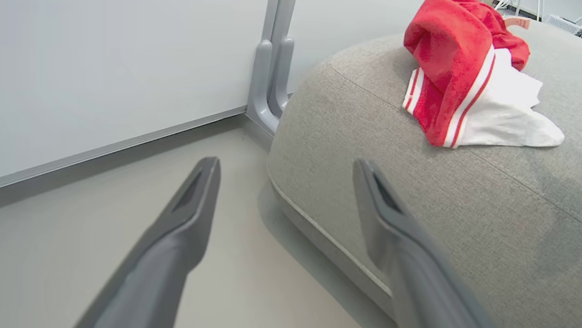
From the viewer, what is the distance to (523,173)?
334mm

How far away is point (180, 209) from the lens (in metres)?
0.082

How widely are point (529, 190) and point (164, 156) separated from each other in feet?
2.018

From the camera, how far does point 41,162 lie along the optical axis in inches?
19.61

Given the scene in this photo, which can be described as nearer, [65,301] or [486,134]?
[486,134]

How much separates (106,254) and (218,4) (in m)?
0.448

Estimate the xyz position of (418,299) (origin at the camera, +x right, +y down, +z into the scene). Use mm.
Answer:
(26, 27, 68)

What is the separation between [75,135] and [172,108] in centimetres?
17.3

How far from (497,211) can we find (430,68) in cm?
16.7

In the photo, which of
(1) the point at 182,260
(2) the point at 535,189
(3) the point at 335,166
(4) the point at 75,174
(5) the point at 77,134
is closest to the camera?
(1) the point at 182,260

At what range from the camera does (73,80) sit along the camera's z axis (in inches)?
18.00

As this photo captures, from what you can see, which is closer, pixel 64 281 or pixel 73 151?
pixel 64 281

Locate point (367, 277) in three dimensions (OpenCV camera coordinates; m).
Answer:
(0.107, 0.157, 0.469)

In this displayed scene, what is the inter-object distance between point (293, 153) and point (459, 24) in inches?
10.27

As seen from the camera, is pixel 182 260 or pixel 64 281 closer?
pixel 182 260

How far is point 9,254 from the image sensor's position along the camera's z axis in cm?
46.1

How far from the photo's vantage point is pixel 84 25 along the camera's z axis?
42.5cm

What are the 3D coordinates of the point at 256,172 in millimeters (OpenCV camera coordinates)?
(-73, 17, 720)

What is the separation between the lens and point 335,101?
0.427 meters

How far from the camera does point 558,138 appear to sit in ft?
1.147

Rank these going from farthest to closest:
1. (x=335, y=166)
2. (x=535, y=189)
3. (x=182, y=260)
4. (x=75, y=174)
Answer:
1. (x=75, y=174)
2. (x=335, y=166)
3. (x=535, y=189)
4. (x=182, y=260)

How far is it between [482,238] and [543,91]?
243 millimetres

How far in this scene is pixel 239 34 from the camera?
2.048ft
